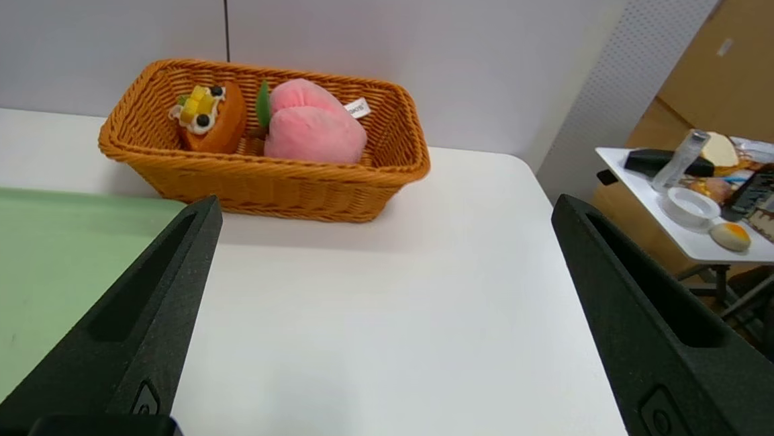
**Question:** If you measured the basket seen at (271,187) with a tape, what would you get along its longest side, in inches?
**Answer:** 11.4 inches

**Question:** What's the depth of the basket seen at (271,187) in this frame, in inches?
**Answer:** 16.0 inches

